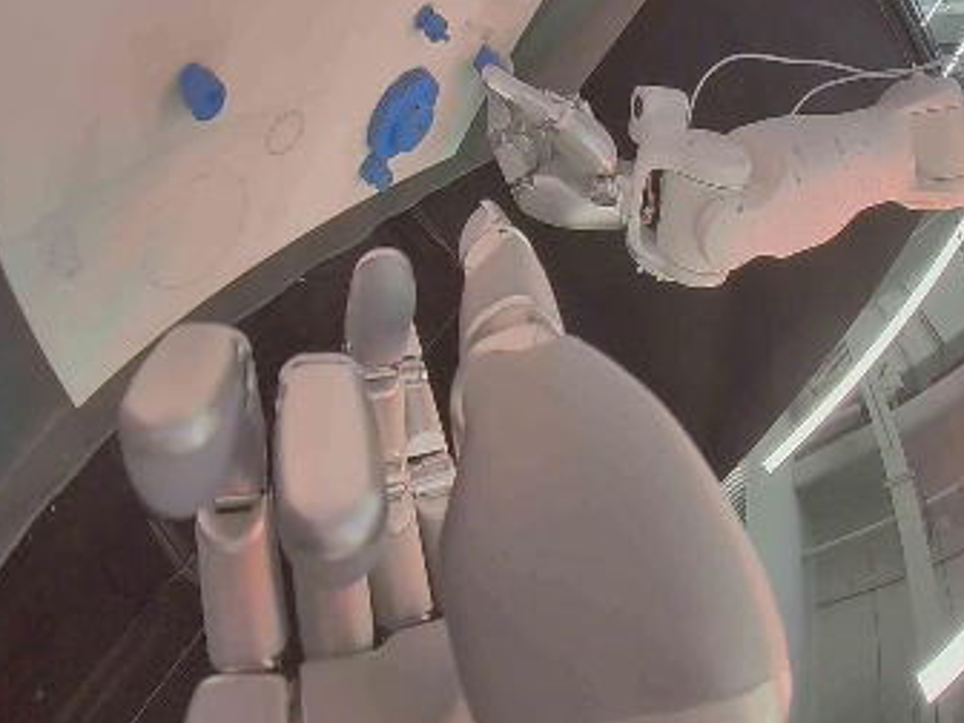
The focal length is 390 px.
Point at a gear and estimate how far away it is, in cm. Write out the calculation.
Location: (400, 124)
Edges: (362, 177), (431, 75)
Apparent span = √((431 − 362)² + (177 − 75)²) = 123 px
Actual span ≈ 7.8 cm
Depth = focal length × actual span ÷ apparent span = 390 × 7.8 ÷ 123 = 24.7 cm
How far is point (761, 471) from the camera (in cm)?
197.7
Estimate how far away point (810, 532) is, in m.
2.102
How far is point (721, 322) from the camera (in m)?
1.065
